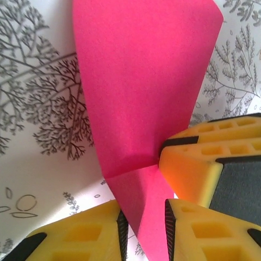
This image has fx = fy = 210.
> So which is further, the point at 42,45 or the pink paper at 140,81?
The pink paper at 140,81.
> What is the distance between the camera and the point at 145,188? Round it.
12 cm.
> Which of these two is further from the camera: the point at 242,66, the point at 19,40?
The point at 242,66.
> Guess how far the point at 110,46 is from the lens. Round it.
9 cm.
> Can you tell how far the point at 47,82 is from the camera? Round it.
8 cm.
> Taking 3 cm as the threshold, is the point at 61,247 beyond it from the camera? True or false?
True.
